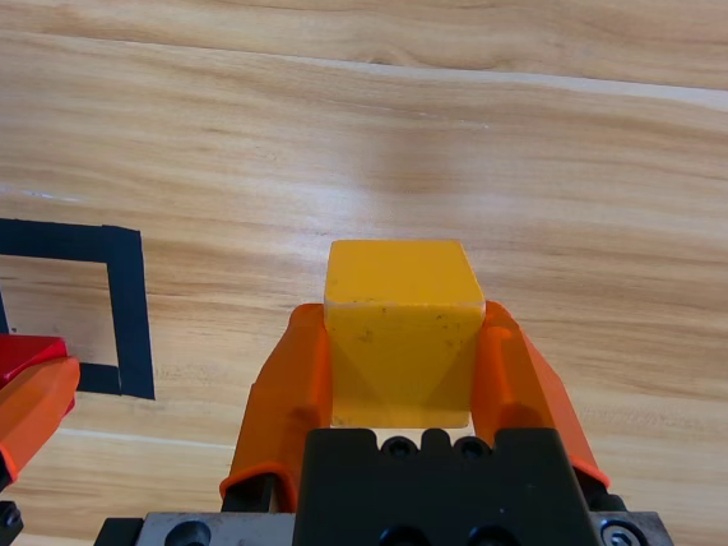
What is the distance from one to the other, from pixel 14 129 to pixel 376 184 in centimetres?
17.7

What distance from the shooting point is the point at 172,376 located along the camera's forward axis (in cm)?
28.6

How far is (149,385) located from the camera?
0.29 meters

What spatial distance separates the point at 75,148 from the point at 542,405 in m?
0.25

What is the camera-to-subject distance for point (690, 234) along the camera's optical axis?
9.37 inches

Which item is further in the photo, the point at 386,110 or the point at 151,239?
the point at 151,239

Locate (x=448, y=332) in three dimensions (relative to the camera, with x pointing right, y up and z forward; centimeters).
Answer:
(2.1, -1.5, 12.5)

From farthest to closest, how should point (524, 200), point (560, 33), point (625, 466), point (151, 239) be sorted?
1. point (625, 466)
2. point (151, 239)
3. point (524, 200)
4. point (560, 33)

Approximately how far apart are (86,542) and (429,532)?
0.37 meters

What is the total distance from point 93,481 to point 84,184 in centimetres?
19.2

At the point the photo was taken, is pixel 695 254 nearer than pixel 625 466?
Yes

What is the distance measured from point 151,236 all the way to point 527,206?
0.620 feet

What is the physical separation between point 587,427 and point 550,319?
7.4cm

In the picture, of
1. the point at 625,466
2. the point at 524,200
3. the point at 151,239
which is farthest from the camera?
the point at 625,466

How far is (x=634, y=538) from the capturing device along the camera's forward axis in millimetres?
75

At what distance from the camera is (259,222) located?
0.828 ft

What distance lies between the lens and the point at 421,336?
0.411 ft

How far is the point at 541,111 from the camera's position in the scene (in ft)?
0.74

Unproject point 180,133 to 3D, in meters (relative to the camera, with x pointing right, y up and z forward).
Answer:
(-0.087, 0.066, 0.241)

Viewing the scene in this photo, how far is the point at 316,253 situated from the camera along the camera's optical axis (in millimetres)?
255

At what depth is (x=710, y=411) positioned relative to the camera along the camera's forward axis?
269 mm

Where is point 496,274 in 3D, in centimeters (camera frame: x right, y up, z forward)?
(6.7, -0.1, 25.2)
